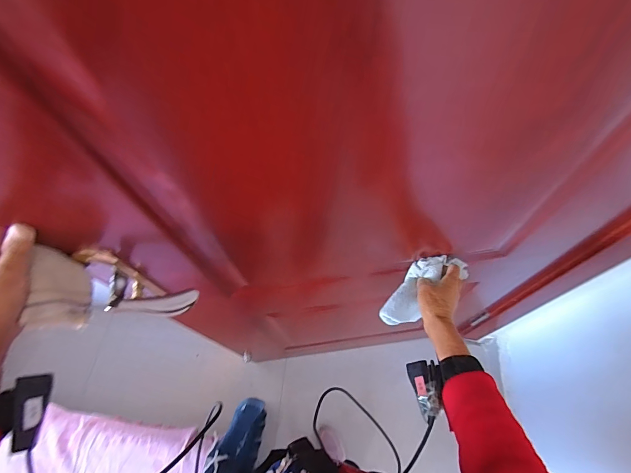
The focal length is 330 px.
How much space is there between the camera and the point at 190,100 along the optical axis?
830 mm

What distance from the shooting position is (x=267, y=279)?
3.914ft

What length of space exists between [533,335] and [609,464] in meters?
0.370

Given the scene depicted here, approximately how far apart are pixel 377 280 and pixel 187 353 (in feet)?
2.783

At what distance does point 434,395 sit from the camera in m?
0.428

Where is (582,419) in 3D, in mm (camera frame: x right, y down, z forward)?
(636, 436, 797)

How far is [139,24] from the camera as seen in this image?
2.080ft

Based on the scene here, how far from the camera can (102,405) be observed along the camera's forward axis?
4.424 ft

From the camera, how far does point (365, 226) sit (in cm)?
109.6

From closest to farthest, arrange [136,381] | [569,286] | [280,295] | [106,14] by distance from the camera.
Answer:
1. [106,14]
2. [569,286]
3. [280,295]
4. [136,381]

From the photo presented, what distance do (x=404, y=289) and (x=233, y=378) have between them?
3.298ft

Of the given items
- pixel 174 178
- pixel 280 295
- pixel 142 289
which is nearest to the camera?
pixel 142 289

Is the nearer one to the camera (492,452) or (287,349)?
(492,452)

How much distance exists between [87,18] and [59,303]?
48.7 centimetres

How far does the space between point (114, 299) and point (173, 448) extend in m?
0.618

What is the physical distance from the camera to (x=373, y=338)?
117.5cm

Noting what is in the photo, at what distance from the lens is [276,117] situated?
924 mm

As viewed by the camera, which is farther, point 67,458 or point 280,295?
point 280,295

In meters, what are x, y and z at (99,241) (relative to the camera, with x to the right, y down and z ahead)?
(-0.283, 0.007, 0.437)

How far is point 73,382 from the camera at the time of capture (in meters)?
1.317

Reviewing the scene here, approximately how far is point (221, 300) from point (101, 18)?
0.810m

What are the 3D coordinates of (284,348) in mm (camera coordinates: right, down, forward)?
(-114, 406, 1217)

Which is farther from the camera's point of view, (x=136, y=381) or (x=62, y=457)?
(x=136, y=381)
